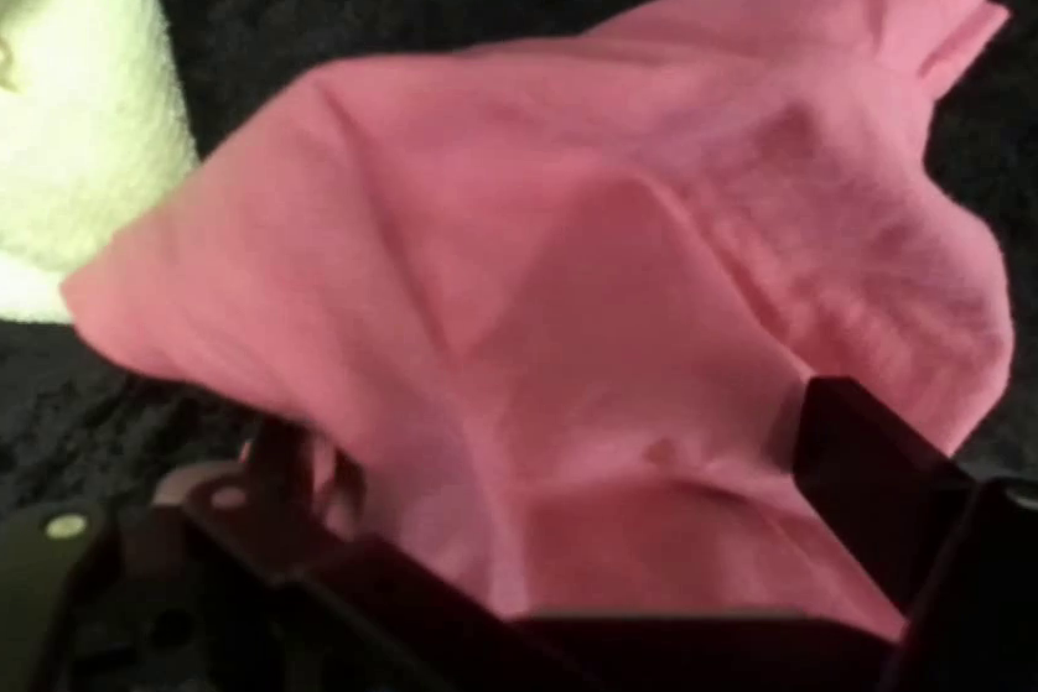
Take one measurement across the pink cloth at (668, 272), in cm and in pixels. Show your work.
Actual size ≈ 16.3 cm
Edges: (74, 274), (1005, 271)
Size in the image = sqrt((1005 - 74)^2 + (274 - 271)^2) = 931 px
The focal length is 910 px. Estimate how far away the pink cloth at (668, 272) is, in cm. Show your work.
Distance from the camera = focal length * actual size / size in the image = 910 * 16.3 / 931 = 15.9 cm
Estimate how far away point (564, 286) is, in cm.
15.9
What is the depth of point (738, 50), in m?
0.147
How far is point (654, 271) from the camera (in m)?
0.159
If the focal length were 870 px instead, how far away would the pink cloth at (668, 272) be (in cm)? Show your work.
Distance from the camera = focal length * actual size / size in the image = 870 * 16.3 / 931 = 15.2 cm
